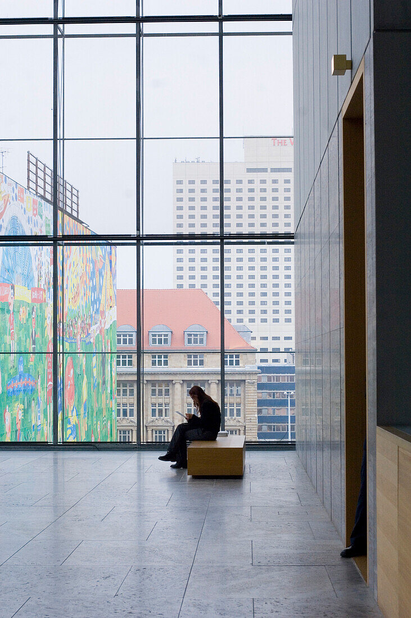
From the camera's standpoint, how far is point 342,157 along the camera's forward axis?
5.19 meters

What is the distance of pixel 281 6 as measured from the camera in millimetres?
11125

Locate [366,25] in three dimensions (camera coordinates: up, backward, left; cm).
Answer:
(171, -407, -97)

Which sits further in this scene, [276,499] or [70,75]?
[70,75]

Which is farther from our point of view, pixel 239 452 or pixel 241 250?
pixel 241 250

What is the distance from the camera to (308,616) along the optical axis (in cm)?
374

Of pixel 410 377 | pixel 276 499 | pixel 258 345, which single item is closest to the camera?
pixel 410 377

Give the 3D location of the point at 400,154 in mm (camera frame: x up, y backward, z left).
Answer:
(892, -3908, -1128)

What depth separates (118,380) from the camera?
1094cm

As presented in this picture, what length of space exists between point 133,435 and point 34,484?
3.24 metres

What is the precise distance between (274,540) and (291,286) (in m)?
5.90

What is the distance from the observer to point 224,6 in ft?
36.8

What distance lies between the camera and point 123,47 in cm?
1129

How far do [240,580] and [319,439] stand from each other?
2713 millimetres

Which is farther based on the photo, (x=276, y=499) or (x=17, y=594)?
(x=276, y=499)

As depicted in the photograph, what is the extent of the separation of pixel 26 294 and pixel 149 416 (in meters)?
2.83

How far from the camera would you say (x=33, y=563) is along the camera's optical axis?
187 inches

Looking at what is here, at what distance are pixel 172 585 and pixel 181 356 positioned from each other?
262 inches

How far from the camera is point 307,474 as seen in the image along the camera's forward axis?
320 inches

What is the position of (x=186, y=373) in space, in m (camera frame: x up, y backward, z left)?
(-1.04, -10.88, 0.31)

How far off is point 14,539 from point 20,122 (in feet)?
25.7

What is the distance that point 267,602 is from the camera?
3971mm

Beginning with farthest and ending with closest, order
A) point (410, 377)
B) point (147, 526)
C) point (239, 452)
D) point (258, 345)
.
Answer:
point (258, 345) > point (239, 452) > point (147, 526) > point (410, 377)
